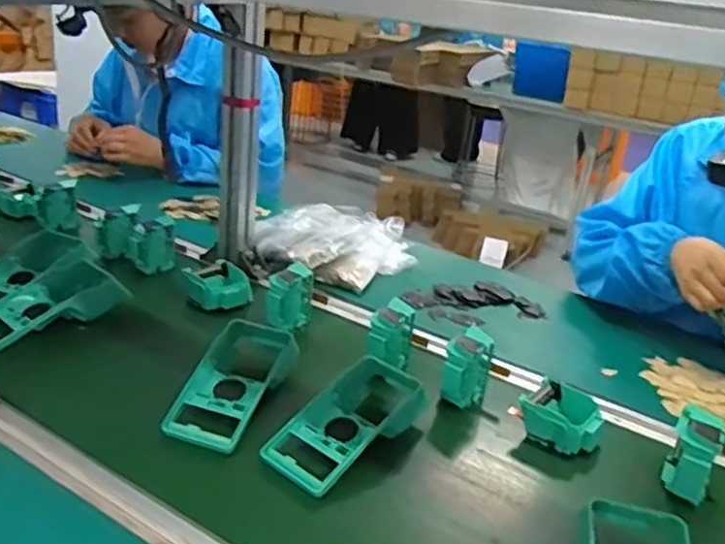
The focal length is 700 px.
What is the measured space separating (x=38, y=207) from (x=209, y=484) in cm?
71.5

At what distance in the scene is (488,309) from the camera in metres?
1.070

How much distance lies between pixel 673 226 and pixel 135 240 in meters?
0.780

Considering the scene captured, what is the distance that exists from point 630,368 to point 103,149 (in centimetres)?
106.7

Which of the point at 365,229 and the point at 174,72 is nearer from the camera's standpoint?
the point at 365,229

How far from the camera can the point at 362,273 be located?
1.085 m

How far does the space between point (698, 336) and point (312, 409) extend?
2.119ft

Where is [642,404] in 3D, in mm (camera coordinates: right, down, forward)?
(341, 162, 871)

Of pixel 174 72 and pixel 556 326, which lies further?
pixel 174 72

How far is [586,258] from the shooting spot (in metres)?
1.107

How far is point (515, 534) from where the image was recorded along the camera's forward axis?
0.658 m

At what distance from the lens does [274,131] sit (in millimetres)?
1471

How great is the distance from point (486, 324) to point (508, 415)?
0.224 metres

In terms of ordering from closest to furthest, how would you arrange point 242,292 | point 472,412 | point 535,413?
point 535,413
point 472,412
point 242,292

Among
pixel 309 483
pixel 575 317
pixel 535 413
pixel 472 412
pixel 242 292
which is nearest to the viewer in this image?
pixel 309 483

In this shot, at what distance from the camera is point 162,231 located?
1062 mm

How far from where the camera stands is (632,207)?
107.1 centimetres

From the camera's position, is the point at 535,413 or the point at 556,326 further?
the point at 556,326

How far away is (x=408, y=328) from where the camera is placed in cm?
87.1

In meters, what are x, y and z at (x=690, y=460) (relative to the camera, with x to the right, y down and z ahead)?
(0.319, 0.183, 0.698)

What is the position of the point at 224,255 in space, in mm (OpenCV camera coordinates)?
(-217, -26, 1081)

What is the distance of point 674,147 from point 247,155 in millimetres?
641

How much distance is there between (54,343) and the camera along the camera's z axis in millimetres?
872
